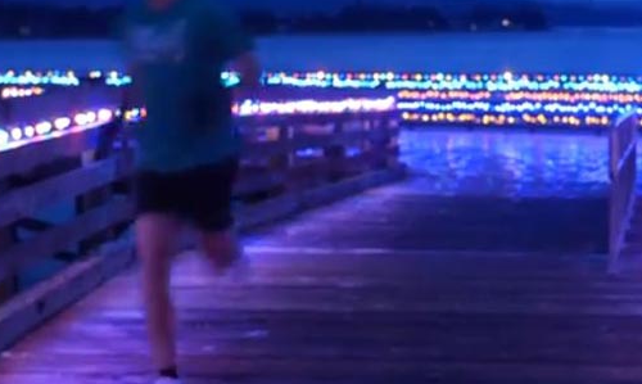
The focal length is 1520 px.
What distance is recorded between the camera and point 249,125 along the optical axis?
1182cm

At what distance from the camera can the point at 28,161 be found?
6630 millimetres

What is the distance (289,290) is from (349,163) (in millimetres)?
7589

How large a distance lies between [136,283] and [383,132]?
9267 mm

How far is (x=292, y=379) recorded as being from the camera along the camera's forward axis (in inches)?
222

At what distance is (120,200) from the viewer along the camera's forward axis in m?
8.22

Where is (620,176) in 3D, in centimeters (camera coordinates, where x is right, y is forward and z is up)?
(184, 932, 9)

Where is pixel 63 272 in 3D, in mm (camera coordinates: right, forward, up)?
(-1205, 7148, -378)

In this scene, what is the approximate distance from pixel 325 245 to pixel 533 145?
43.8 feet

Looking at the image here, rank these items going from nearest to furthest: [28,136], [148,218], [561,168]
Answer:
[148,218]
[28,136]
[561,168]

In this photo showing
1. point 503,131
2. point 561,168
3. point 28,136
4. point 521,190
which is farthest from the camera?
point 503,131

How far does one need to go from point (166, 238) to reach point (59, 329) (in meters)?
1.58

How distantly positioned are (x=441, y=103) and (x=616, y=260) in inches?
806

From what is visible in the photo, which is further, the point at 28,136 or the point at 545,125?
the point at 545,125

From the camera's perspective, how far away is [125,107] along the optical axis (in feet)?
17.9

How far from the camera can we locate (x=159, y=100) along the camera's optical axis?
4.94 meters

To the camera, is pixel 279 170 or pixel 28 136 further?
pixel 279 170

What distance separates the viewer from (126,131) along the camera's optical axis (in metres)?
8.49

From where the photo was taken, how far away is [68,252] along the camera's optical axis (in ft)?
26.9

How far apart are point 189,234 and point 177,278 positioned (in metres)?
1.00

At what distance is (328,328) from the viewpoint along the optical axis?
21.9 feet

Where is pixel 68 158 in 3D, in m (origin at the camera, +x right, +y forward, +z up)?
(-1.26, 7.62, 0.17)

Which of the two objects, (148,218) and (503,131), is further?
(503,131)
